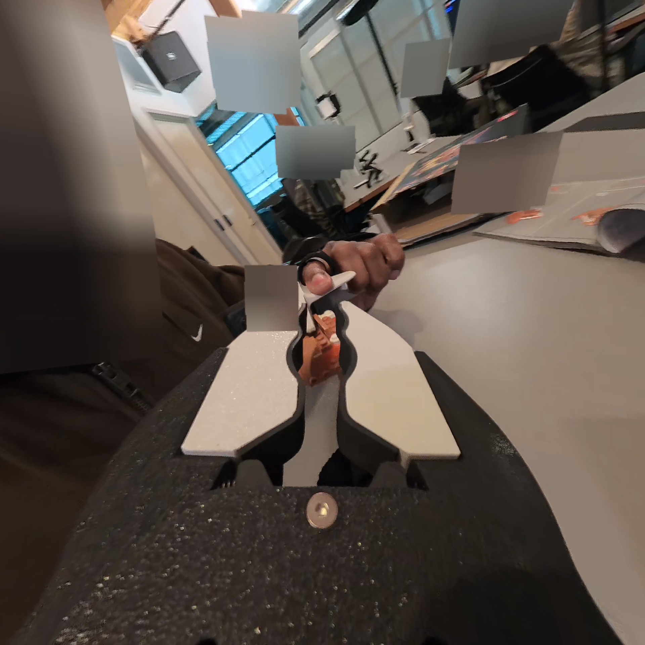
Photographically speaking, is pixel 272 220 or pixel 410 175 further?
pixel 272 220

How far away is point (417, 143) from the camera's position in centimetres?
216.6

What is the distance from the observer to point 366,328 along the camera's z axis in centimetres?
10.8

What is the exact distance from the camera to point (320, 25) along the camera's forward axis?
4.218m

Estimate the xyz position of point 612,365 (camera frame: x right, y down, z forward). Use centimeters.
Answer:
(20.1, 3.0, 18.7)

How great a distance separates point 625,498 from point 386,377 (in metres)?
0.164

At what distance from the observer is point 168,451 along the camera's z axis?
0.063 metres

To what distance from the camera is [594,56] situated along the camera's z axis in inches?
57.23

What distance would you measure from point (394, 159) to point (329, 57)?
407.6 cm

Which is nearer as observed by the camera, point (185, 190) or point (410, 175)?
point (410, 175)

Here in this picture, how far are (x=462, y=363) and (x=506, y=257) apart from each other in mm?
177

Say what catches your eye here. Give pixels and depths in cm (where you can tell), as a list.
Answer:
- assembly [321,352]: 16.2 cm
- open instruction booklet [575,223]: 30.4 cm
- flat cardboard box [436,223]

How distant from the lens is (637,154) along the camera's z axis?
1.149 feet

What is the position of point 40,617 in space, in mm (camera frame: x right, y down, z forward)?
(-42, 44, 41)

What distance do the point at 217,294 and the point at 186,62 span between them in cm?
447.7

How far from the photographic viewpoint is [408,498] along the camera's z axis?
52 mm

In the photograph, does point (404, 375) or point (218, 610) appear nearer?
point (218, 610)

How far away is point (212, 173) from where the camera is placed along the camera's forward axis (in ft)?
11.899
